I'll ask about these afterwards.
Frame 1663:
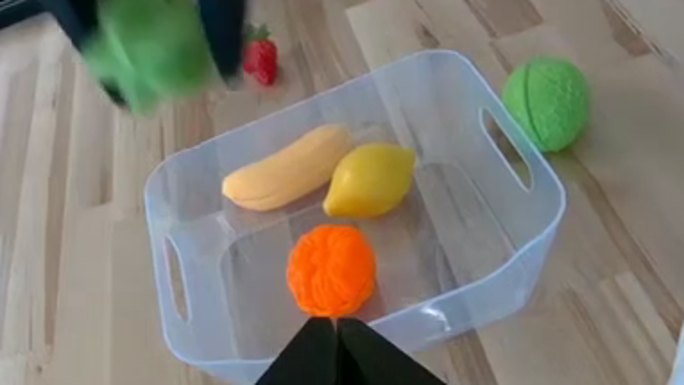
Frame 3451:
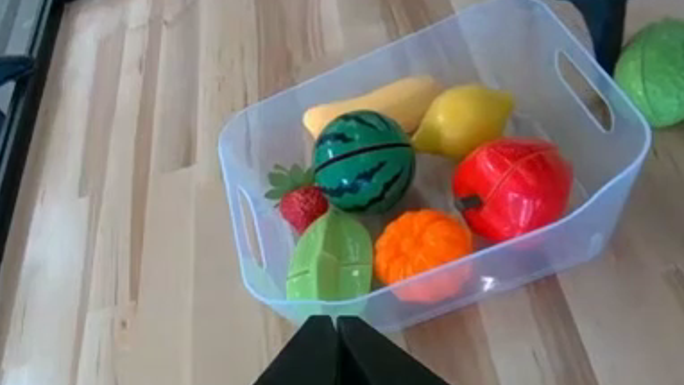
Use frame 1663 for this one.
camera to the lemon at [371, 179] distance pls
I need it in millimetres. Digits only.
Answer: 358
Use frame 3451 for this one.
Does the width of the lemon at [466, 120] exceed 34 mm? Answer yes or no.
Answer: Yes.
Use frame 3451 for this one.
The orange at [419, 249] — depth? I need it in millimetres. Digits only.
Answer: 306
